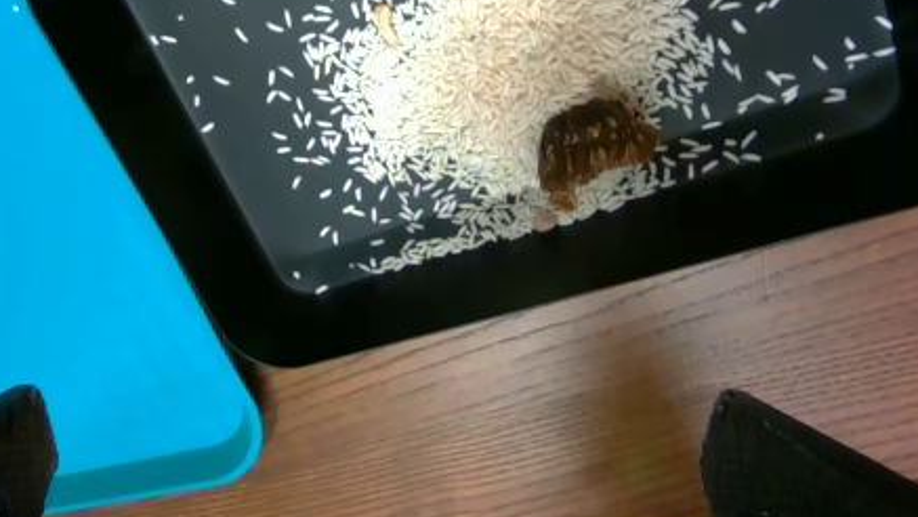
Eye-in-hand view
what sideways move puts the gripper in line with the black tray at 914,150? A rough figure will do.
Probably 0.17 m to the right.

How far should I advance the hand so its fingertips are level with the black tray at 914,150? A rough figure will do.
I'd say 0.13 m.

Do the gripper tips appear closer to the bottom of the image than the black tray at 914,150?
Yes.

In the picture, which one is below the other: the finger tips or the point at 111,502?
The point at 111,502 appears below the finger tips in the picture.

